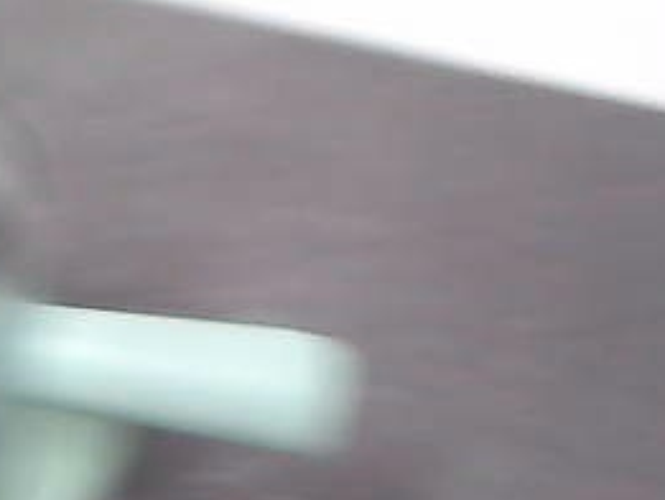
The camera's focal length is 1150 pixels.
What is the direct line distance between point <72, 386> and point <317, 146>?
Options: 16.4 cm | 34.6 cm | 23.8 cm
34.6 cm
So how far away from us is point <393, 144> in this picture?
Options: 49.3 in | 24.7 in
24.7 in
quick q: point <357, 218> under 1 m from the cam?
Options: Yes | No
Yes
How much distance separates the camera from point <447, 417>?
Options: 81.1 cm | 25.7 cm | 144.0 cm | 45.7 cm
45.7 cm
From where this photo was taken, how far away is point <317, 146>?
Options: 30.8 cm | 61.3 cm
61.3 cm
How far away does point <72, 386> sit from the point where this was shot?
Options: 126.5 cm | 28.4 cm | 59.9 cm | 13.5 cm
28.4 cm
